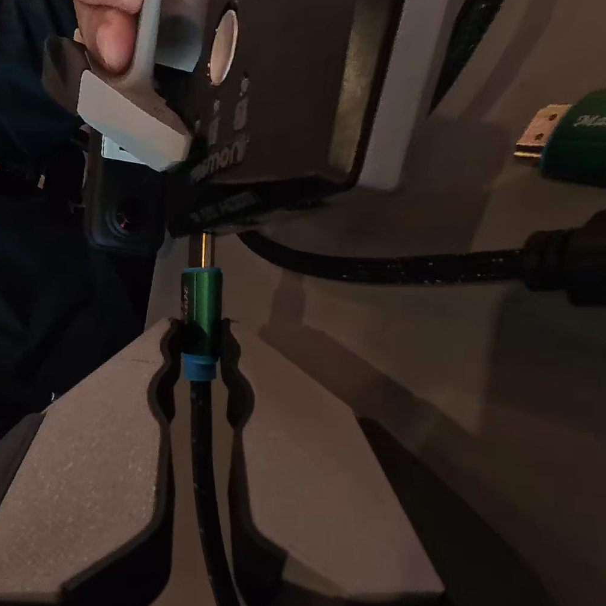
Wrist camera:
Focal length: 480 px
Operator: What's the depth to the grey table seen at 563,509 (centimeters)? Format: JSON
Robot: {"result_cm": 12}
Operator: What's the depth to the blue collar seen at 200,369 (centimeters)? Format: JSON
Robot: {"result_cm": 14}
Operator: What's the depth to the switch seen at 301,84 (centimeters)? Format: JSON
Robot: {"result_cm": 9}
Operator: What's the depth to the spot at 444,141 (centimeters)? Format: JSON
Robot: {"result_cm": 17}
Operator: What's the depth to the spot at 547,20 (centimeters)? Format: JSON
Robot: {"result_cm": 16}
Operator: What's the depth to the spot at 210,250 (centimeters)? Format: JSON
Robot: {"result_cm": 14}
